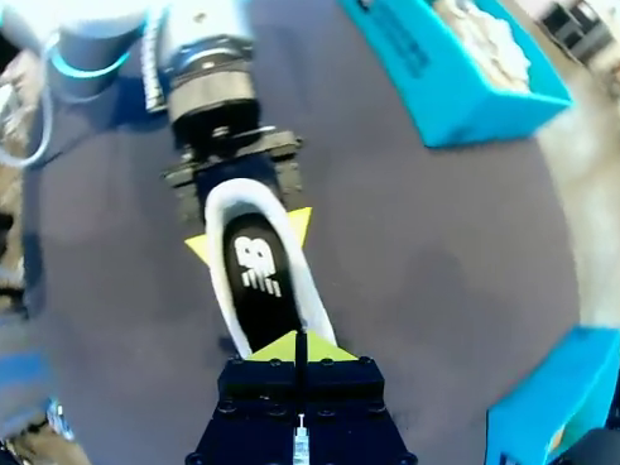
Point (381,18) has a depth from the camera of 287mm.
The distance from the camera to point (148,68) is 183mm.
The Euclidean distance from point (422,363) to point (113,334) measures 380mm.
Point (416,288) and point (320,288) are 115mm apart.
